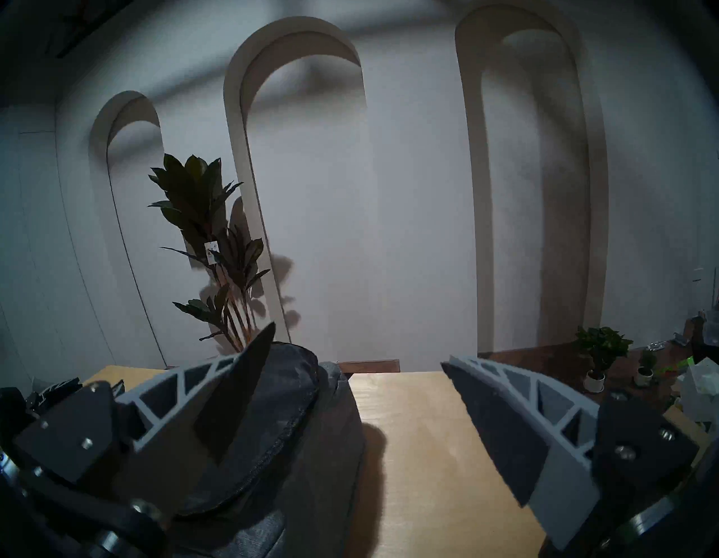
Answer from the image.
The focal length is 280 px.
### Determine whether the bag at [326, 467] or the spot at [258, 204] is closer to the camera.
the bag at [326, 467]

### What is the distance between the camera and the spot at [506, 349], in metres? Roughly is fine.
1.8 m

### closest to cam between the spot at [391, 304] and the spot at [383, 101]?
the spot at [383, 101]

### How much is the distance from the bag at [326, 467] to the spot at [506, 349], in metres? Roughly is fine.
1.9 m

